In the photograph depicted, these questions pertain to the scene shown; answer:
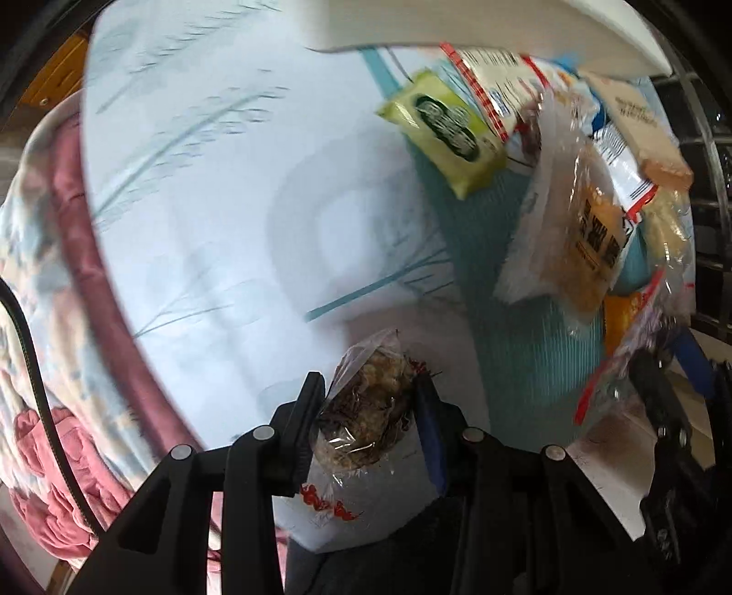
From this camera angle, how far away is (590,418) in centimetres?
20.8

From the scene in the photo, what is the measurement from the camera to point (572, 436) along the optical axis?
21.0 centimetres

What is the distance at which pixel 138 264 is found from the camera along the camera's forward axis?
0.437ft

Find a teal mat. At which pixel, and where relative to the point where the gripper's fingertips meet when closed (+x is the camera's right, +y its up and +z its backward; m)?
(525, 357), offset (0.115, 0.001, -0.046)

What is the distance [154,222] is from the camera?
12.9 cm

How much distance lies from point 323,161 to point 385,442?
5.56 inches

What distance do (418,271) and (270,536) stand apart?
0.14m

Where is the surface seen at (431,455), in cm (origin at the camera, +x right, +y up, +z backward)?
(2.3, -4.9, -8.5)

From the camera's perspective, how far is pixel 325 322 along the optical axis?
155mm

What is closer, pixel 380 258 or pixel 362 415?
pixel 362 415

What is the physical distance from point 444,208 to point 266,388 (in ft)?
0.49

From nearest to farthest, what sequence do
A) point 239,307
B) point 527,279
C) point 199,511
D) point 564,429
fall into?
point 199,511, point 527,279, point 239,307, point 564,429

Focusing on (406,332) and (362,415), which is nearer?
(362,415)

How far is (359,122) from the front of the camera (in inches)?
5.09

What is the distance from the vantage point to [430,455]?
86 millimetres

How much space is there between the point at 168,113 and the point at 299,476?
206 mm

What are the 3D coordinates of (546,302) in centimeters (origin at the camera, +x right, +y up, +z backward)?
(12.7, 0.6, -16.8)

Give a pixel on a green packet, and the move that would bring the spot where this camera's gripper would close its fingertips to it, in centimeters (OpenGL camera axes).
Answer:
(444,128), offset (4.1, 12.7, 1.3)

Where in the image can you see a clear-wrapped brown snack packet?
[366,420]

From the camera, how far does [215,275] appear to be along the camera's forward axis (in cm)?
14.2
